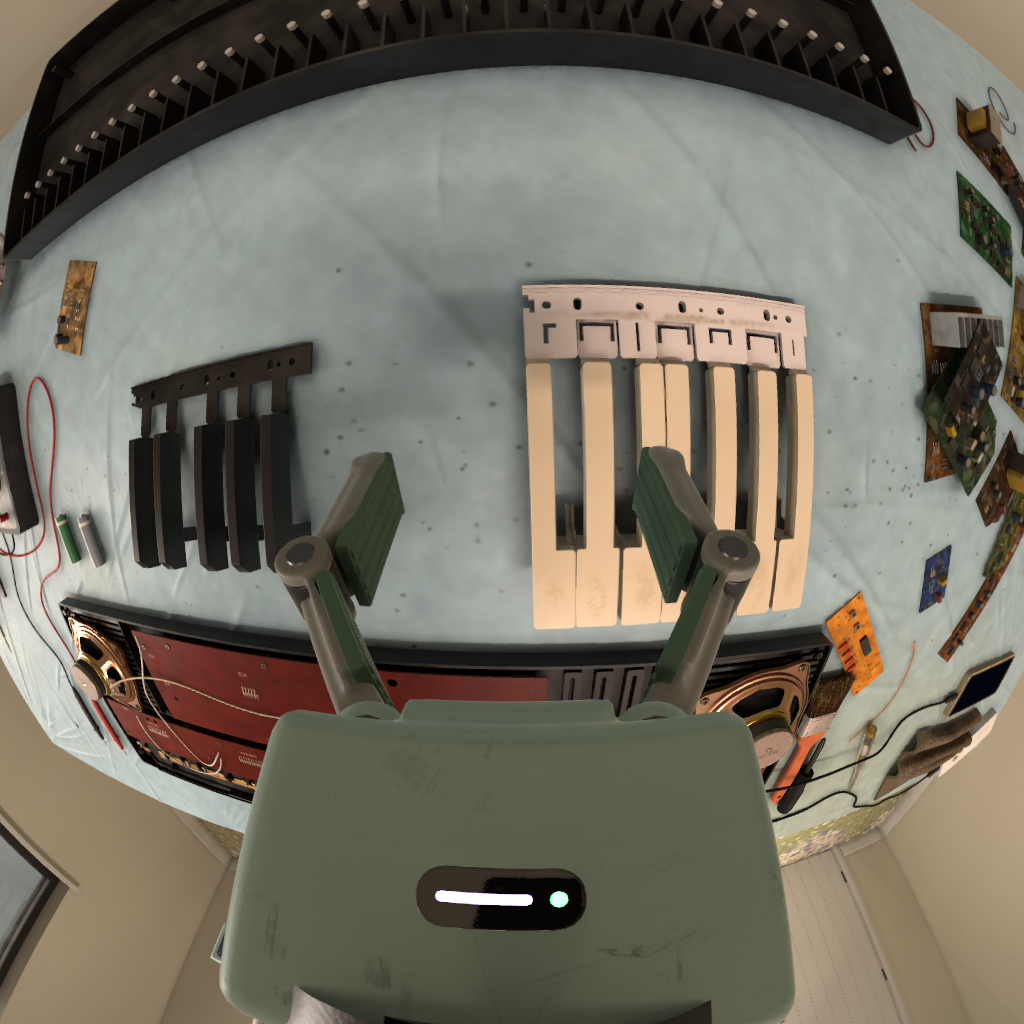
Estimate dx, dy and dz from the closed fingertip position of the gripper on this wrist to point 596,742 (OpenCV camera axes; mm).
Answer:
(9, 37, -86)

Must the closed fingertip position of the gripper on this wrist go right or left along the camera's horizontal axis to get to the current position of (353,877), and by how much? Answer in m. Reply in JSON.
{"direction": "left", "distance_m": 0.020}

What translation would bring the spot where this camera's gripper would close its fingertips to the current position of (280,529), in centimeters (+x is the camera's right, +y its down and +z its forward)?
(-13.1, 1.6, 8.6)

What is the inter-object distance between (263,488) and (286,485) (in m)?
0.016

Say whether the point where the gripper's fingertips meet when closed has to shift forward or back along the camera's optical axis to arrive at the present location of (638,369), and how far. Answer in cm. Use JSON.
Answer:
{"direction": "forward", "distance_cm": 7.1}

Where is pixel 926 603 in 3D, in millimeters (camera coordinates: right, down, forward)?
(390, 86, 273)

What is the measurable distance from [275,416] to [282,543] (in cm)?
7.2

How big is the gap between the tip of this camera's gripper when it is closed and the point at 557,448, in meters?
0.113

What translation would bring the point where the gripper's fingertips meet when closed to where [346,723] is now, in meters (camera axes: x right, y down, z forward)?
(-0.025, 0.036, -0.083)

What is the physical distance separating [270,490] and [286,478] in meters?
0.017

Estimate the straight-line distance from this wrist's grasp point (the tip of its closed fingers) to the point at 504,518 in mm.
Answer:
123

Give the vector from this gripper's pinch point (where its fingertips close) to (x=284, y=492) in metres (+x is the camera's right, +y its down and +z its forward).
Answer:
(-0.132, -0.005, 0.091)

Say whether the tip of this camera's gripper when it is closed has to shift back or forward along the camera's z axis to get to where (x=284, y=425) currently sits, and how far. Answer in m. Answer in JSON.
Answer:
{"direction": "forward", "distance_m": 0.090}

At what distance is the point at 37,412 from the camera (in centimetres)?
23.6

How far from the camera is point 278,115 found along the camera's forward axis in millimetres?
170

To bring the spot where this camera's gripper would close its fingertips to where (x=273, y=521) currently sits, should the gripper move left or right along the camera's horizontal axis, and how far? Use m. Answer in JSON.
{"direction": "left", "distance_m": 0.133}

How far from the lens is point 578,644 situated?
11.35 inches

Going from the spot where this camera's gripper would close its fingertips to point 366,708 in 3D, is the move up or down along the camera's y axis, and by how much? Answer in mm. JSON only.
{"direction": "down", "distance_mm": 41}

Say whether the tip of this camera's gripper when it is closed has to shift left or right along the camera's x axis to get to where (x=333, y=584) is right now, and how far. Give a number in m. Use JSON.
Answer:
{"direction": "left", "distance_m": 0.042}

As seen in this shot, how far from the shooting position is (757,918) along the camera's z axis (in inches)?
1.14
